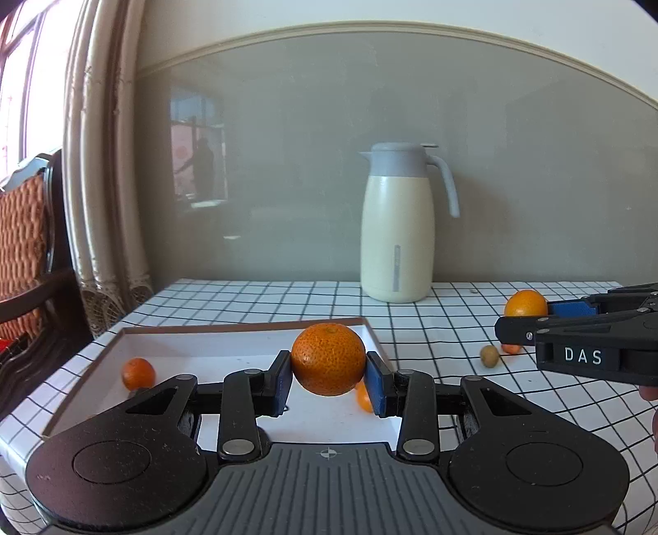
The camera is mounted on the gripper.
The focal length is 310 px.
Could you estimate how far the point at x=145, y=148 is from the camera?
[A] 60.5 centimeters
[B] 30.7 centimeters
A
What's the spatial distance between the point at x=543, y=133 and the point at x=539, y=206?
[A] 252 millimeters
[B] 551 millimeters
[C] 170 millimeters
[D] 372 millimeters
C
